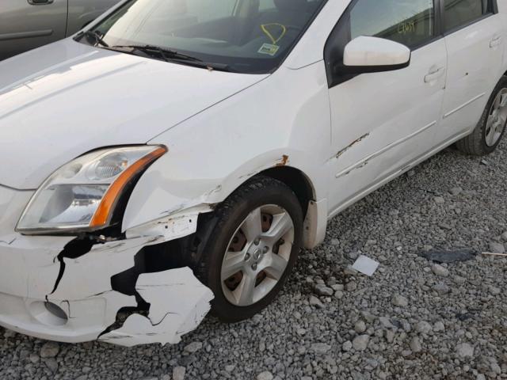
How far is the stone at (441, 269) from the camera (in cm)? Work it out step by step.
Opposite edges: (431, 266), (448, 274)
Actual size ≈ 10.0 cm
Size in the image = √((448 - 431)² + (274 - 266)²) = 19 px
Focal length ≈ 580 px
Distance from the camera = focal length · actual size / size in the image = 580 · 10.0 / 19 = 305.3 cm
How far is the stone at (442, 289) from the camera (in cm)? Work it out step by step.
Opposite edges: (433, 288), (450, 288)
Actual size ≈ 8.4 cm
Size in the image = 450 - 433 = 17 px
Distance from the camera = focal length · actual size / size in the image = 580 · 8.4 / 17 = 286.6 cm
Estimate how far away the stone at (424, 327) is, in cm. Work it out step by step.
Opposite edges: (415, 327), (432, 327)
Actual size ≈ 7.5 cm
Size in the image = 432 - 415 = 17 px
Distance from the camera = focal length · actual size / size in the image = 580 · 7.5 / 17 = 255.9 cm
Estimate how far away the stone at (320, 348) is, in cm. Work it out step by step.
Opposite edges: (310, 348), (330, 348)
Actual size ≈ 8.9 cm
Size in the image = 330 - 310 = 20 px
Distance from the camera = focal length · actual size / size in the image = 580 · 8.9 / 20 = 258.1 cm
